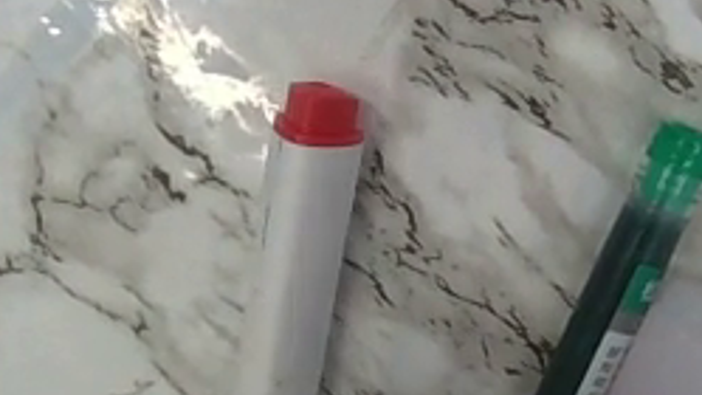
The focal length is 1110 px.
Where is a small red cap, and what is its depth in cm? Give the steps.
Position in the image: (317, 114)
Endpoints: (280, 114), (359, 114)
Apparent span = 359 - 280 = 79 px
True span ~ 1.1 cm
Depth = focal length * true span / apparent span = 1110 * 1.1 / 79 = 15.5 cm
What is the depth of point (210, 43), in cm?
16.2
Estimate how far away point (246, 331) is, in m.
0.172
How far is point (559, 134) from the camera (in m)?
0.157
